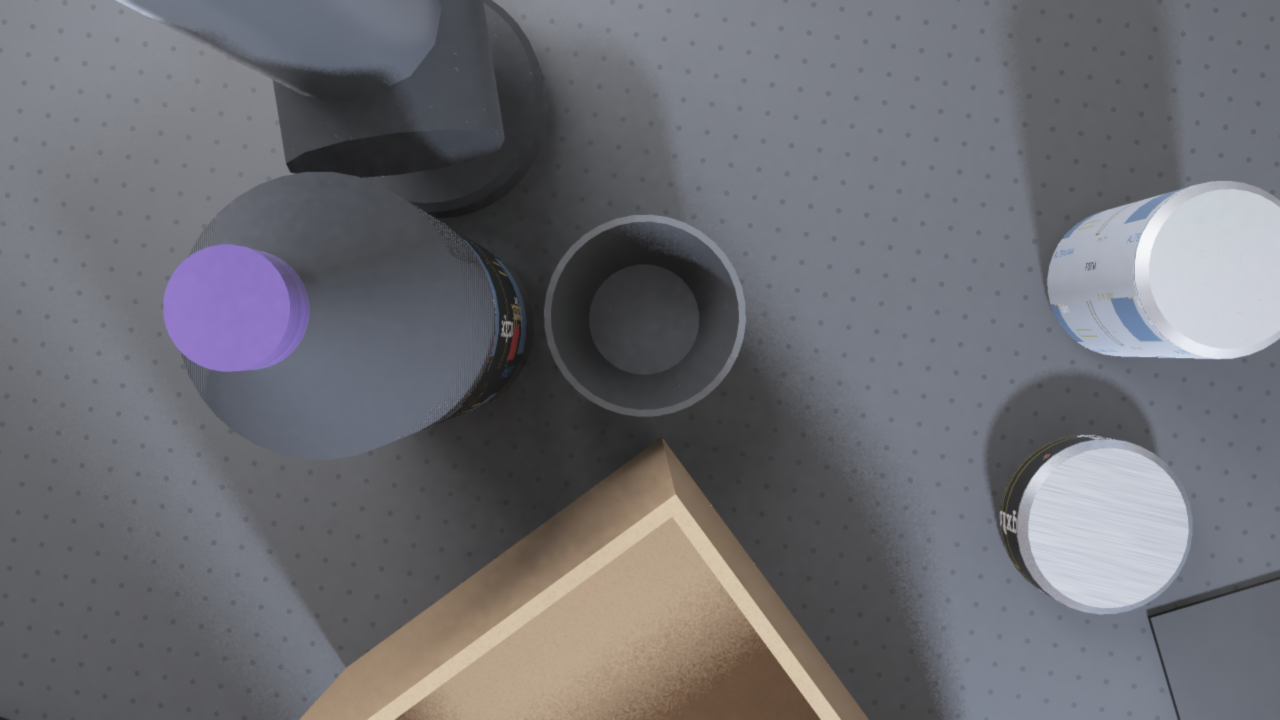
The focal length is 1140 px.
**Question:** If I'm looking through this camera, how far away is the cup at (644, 315)? A rough figure will do. Write numbers in words.
**Answer:** five hundred seventy-six millimetres

**Question:** Quick check: how far is the cup at (644, 315) from the can at (1096, 523)? A rough figure will do. Write numbers in words.
**Answer:** two hundred forty-one millimetres

**Question:** From the camera, how far is the bottle at (342, 317)? A rough figure will do. Write numbers in words.
**Answer:** three hundred one millimetres

**Question:** What distance is the can at (1096, 523) from the camera at? A rough figure will do. Write numbers in words.
**Answer:** five hundred forty-seven millimetres

**Question:** How far from the camera would you say the point at (771, 160) is? A rough figure will do. Write numbers in words.
**Answer:** five hundred seventy-nine millimetres

